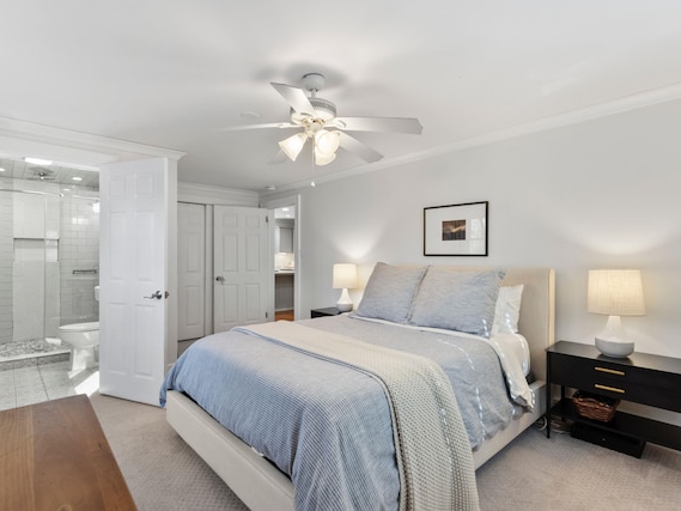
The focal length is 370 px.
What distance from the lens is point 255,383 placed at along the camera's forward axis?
6.04ft

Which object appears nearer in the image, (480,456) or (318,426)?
(318,426)

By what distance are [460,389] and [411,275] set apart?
1355 mm

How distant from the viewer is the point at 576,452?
2433 millimetres

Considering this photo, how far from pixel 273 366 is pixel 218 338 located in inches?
30.5

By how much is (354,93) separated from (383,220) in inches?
75.6

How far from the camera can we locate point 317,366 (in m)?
1.85

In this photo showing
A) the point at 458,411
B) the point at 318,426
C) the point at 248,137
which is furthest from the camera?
the point at 248,137

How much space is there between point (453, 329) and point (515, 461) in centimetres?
87

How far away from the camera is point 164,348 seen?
3165mm

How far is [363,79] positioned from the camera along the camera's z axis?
7.24 feet

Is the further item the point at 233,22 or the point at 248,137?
the point at 248,137

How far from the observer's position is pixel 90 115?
8.94ft

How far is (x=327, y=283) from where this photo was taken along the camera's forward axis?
484 centimetres

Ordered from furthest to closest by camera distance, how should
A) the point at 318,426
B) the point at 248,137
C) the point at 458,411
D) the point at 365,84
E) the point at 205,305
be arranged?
the point at 205,305
the point at 248,137
the point at 365,84
the point at 458,411
the point at 318,426

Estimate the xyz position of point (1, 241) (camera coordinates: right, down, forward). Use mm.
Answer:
(-4107, -173, 4334)

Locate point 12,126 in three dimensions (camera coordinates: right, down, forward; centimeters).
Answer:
(-257, -101, 280)

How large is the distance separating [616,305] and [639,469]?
97 cm

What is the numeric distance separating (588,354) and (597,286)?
46cm

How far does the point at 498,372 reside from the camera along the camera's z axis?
231 centimetres

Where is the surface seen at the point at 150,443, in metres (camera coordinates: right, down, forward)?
(-1.31, 1.30, 2.50)

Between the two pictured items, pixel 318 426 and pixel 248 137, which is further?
pixel 248 137

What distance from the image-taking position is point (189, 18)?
1640 millimetres
